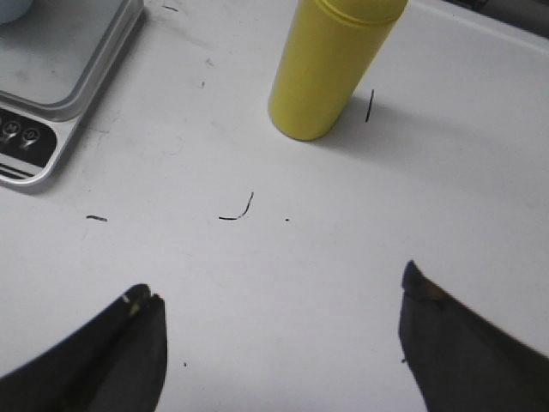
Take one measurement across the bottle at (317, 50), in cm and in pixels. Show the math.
Actual size ≈ 6.0 cm
Edge pixels: (289, 32), (361, 77)
Apparent size = √((361 − 289)² + (77 − 32)²) = 85 px
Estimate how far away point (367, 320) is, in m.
0.331
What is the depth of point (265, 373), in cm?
30.3
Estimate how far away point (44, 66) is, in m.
0.316
